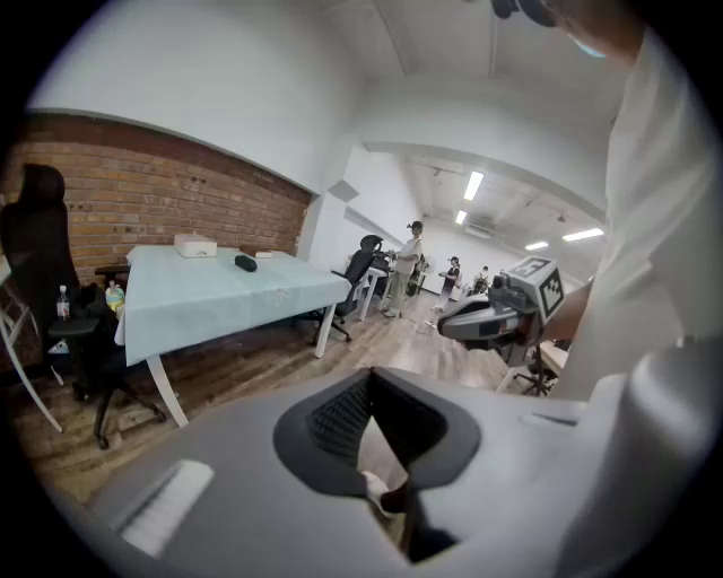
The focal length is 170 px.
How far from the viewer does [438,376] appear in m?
1.630

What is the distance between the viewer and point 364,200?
7.731 feet

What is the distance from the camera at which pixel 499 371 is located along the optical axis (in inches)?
78.84

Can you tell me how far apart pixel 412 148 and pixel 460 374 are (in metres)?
2.550

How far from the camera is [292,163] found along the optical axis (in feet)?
3.897

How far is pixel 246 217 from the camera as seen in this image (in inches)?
46.46

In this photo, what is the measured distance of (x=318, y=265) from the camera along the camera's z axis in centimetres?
193.9

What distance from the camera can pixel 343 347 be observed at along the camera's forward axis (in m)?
1.697

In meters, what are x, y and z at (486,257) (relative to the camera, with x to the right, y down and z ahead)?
(4.257, -1.007, 5.073)

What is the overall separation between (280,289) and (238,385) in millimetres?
771

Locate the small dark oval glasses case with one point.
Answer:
(245,263)

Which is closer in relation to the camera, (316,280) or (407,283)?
(316,280)

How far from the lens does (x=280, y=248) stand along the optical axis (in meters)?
1.616

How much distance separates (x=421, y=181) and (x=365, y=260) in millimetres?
3665

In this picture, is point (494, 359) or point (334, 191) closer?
point (334, 191)

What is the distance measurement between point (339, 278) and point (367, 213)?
1.749 metres

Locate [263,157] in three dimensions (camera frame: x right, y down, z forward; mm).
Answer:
(-724, -954, 966)

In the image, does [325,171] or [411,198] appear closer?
[325,171]
